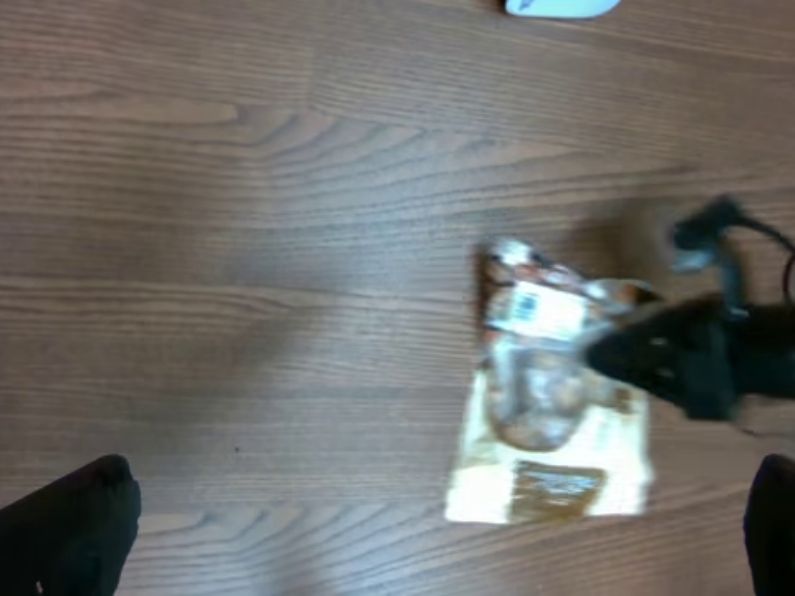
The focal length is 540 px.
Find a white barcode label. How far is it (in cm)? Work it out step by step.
Pixel: (547, 312)
Endpoints: (540, 336), (552, 289)
Size in the image = √((552 - 540)² + (336 - 289)²) = 49 px
Real size ≈ 3.7 cm
Distance from the camera = focal length × real size / size in the image = 540 × 3.7 / 49 = 40.8 cm
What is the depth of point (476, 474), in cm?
43.0
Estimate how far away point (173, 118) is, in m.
0.354
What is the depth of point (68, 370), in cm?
35.2
